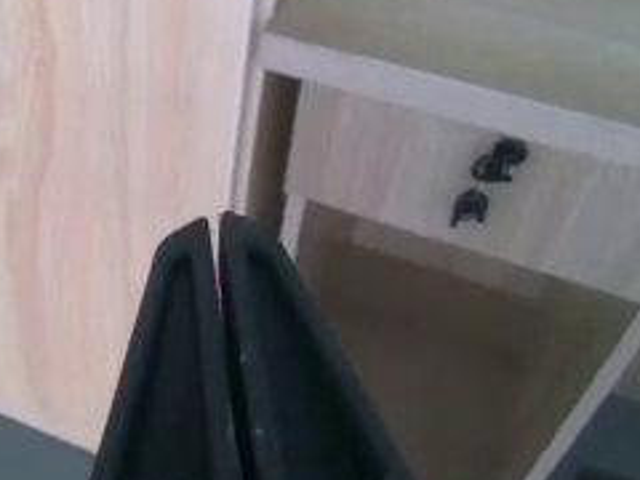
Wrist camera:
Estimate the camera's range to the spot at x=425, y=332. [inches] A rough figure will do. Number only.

47

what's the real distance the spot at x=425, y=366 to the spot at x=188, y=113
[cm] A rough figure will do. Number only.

61

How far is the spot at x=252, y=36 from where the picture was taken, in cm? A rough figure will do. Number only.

61

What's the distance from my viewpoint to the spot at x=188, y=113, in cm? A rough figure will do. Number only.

66

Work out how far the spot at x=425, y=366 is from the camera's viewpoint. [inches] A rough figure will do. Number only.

46

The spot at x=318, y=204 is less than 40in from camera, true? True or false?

True.

